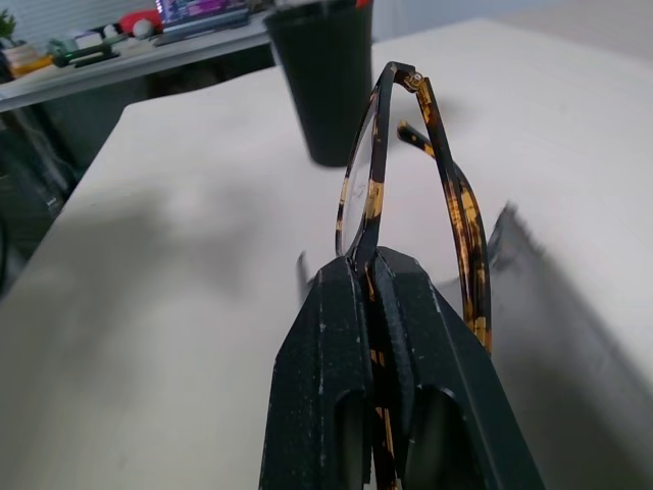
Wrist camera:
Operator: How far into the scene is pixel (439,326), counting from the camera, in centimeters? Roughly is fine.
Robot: 7 cm
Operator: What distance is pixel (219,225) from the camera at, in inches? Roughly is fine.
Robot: 13 in
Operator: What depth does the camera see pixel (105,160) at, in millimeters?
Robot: 491 mm
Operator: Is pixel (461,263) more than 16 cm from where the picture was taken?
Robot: Nope
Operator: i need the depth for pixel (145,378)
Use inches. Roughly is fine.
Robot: 8 in
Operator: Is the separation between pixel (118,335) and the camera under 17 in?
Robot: Yep
